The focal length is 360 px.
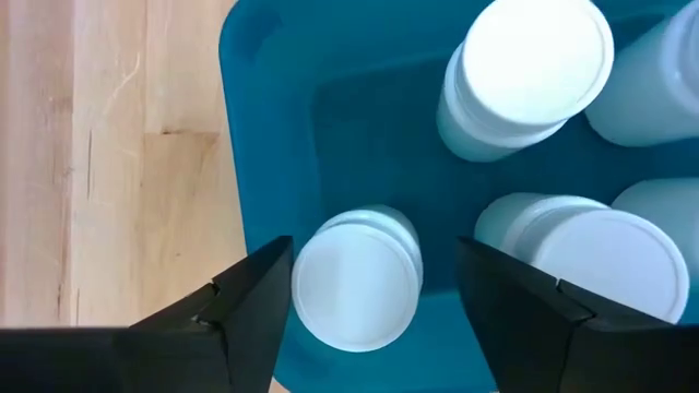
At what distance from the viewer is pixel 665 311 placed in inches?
3.31

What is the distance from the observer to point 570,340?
6.0 centimetres

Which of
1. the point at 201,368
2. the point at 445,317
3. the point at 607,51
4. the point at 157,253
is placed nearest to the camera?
the point at 201,368

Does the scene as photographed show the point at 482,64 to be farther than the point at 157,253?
No

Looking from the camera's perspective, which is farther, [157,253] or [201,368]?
[157,253]

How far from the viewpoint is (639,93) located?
0.12 meters

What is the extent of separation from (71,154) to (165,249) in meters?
0.08

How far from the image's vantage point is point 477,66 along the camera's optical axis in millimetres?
90

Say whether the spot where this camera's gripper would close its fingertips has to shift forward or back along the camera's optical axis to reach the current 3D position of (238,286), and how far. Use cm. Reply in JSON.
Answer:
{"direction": "back", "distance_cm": 3.8}

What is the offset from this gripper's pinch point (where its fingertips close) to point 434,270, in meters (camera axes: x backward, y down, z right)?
(-0.053, 0.016, 0.029)

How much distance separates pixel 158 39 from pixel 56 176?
98mm

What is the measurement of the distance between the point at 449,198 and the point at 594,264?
78 millimetres

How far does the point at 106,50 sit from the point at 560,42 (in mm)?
218

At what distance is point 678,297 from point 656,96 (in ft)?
0.21

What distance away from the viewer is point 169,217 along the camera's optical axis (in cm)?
18.7

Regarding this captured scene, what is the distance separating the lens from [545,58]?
0.09m

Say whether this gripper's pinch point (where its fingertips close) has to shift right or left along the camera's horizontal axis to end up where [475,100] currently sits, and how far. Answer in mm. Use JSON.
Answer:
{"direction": "right", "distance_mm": 23}

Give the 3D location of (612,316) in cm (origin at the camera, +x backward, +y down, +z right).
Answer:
(-6.1, 2.1, 4.6)

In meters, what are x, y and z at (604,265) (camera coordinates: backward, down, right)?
(-0.086, 0.017, 0.063)

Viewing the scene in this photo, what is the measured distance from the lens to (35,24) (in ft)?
0.66

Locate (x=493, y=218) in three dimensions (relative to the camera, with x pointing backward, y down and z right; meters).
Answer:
(-0.135, 0.009, 0.056)

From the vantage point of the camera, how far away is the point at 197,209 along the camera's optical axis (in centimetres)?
18.5

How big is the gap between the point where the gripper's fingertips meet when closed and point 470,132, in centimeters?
4.8

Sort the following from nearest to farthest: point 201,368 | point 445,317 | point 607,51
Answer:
point 201,368
point 607,51
point 445,317

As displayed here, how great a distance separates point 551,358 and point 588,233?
37mm

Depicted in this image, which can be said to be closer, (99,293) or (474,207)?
(474,207)

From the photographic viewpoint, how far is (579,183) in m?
0.15
